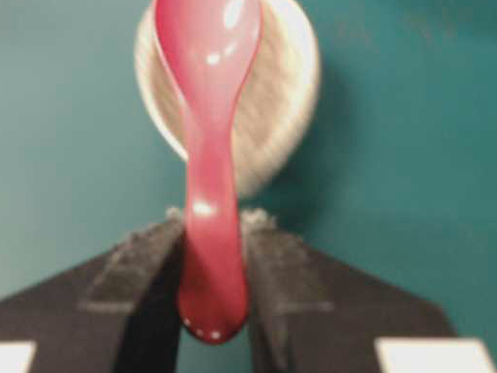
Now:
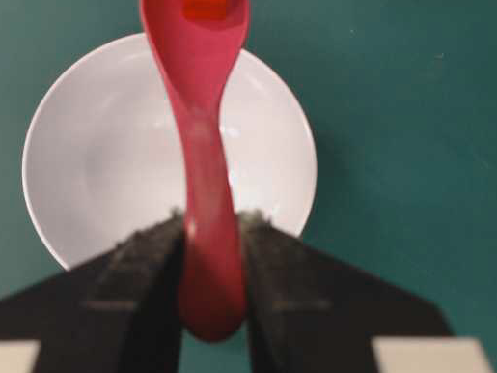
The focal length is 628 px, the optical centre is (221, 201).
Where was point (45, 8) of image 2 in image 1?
out of view
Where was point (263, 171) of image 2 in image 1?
out of view
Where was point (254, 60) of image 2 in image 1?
out of view
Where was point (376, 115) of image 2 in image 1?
out of view
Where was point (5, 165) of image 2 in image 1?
out of view
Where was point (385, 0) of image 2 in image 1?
out of view
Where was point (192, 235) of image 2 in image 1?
moved
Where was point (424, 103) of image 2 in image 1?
out of view
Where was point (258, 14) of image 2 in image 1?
out of view
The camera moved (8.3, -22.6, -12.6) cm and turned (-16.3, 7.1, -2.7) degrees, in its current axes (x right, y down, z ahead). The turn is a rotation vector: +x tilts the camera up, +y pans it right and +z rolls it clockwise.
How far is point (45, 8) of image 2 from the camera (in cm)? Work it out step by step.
Match in image 1: out of view, so can't triangulate
Estimated depth ~ 42.6 cm
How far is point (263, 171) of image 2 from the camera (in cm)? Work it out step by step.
Match in image 1: out of view, so can't triangulate
Estimated depth ~ 38.1 cm
